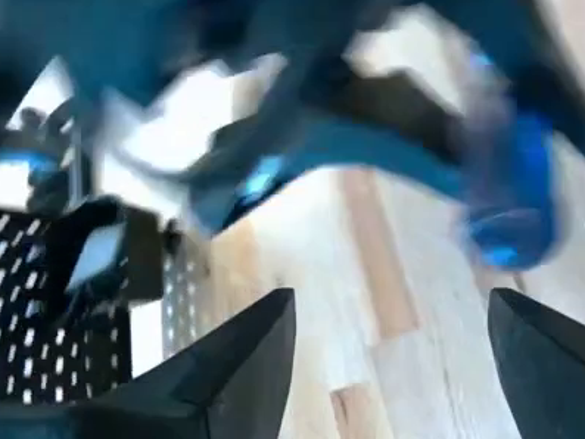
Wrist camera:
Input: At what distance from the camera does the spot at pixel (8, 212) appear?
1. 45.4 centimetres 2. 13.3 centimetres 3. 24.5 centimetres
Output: 1
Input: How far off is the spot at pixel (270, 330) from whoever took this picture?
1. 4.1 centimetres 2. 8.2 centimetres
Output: 2
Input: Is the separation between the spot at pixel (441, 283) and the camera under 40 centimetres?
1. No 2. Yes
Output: 2
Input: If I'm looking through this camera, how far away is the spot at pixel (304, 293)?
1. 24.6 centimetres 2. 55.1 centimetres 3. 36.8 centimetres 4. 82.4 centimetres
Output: 3
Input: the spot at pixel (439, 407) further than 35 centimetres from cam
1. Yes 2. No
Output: 2
